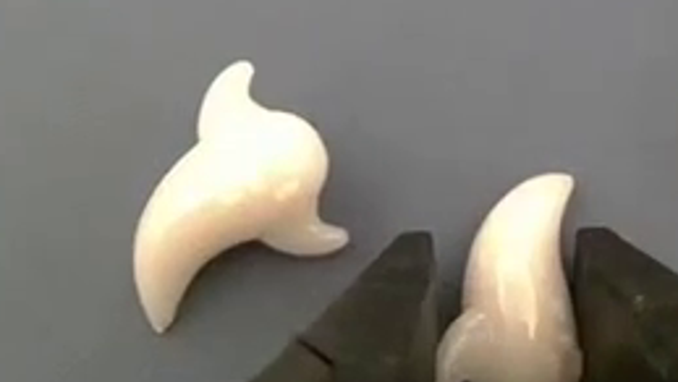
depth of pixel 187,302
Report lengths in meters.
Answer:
Around 0.114 meters.
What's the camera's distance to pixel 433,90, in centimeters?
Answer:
I'd say 11.5 centimeters.
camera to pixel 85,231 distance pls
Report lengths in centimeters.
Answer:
I'd say 11.6 centimeters.
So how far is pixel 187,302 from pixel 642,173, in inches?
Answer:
Straight line: 2.4 inches.
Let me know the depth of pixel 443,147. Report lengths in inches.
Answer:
4.5 inches or so.
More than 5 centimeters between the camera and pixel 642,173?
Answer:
yes
